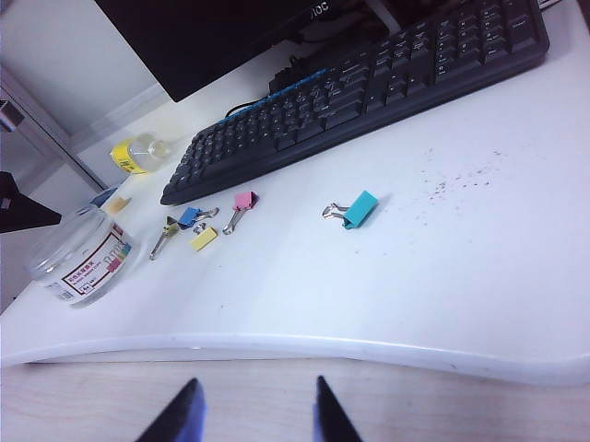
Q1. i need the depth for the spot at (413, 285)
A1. 224 mm.

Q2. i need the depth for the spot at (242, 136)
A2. 497 mm.

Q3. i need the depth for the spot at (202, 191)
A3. 489 mm.

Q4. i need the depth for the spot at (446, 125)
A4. 321 mm.

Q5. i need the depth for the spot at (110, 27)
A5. 702 mm.

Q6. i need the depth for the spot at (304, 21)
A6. 476 mm.

